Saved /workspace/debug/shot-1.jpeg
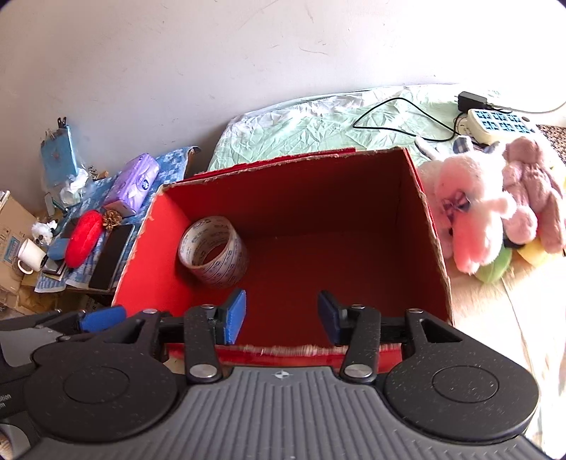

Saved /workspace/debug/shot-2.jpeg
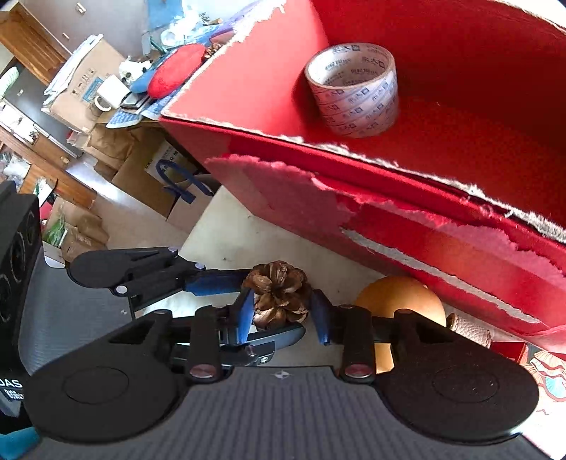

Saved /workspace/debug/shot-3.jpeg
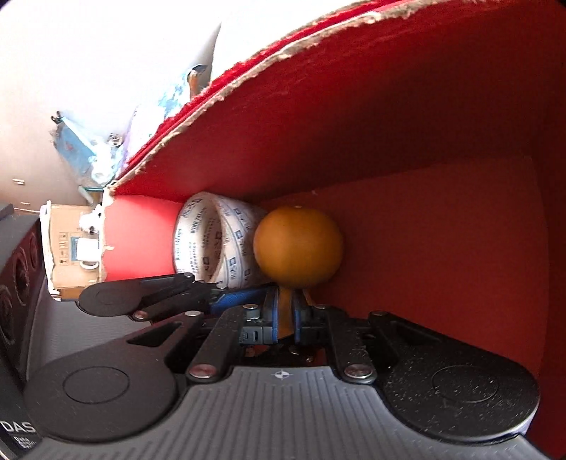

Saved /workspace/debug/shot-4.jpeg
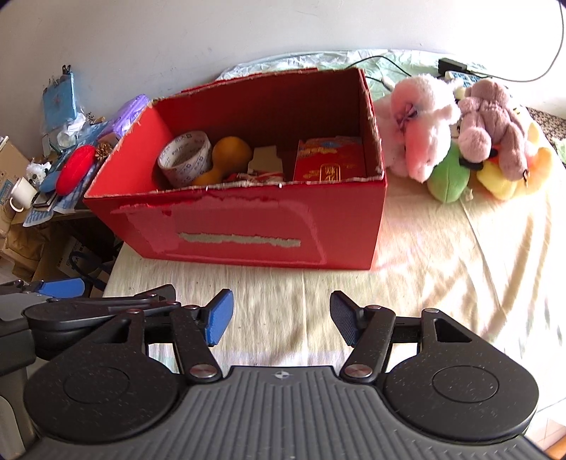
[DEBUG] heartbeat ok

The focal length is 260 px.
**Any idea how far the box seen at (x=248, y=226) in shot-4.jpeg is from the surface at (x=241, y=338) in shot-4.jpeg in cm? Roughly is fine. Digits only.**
12

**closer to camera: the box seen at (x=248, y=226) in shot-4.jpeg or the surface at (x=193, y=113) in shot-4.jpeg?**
box seen at (x=248, y=226) in shot-4.jpeg

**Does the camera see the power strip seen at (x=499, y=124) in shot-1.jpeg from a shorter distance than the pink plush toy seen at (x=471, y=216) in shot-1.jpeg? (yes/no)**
no

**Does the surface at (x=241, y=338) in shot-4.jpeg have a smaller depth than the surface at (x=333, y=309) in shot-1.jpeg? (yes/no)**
no

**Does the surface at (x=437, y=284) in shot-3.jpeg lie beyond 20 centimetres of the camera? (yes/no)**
no

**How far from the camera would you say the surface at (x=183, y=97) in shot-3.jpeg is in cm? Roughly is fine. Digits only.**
45

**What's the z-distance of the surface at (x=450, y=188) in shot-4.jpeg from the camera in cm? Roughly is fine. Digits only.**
26

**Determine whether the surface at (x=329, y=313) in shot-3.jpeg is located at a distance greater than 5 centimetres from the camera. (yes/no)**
yes

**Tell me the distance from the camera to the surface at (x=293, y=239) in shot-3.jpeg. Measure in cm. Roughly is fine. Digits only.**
15

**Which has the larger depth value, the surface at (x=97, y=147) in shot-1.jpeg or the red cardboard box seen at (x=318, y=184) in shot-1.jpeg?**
surface at (x=97, y=147) in shot-1.jpeg

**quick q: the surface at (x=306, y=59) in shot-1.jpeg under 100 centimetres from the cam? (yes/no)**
yes

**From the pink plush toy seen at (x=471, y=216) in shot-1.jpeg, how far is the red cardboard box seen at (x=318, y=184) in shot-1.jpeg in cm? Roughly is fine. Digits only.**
17

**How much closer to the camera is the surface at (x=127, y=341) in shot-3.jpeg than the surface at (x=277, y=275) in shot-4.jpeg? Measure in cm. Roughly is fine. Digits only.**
22

